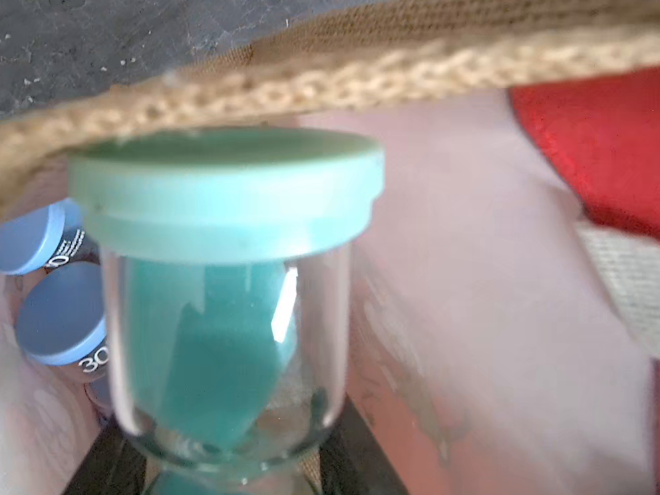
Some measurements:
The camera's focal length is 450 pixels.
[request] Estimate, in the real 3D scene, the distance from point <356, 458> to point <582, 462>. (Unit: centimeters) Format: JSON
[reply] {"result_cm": 6.5}
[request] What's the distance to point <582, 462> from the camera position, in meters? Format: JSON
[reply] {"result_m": 0.124}
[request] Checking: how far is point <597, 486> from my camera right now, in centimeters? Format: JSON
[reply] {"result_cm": 12.3}
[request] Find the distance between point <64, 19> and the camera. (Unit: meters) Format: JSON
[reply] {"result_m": 0.236}
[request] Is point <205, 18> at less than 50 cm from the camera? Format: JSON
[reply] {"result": true}
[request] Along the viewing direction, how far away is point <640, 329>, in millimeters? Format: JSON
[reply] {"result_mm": 107}
